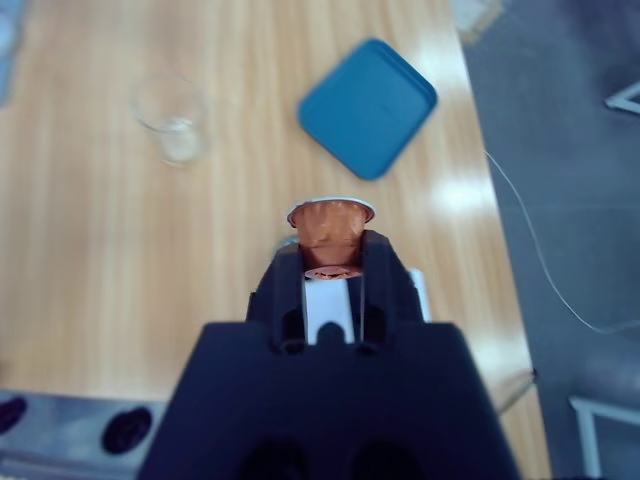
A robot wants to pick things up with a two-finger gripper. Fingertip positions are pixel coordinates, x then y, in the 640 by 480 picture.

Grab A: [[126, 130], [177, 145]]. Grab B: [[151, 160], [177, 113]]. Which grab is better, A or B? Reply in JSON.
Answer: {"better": "B", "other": "finger_hits_object"}

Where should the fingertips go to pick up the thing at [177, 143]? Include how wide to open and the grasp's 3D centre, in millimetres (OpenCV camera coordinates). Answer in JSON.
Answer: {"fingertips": [[143, 141], [203, 135]], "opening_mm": 72, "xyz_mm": [-200, -150, 384]}

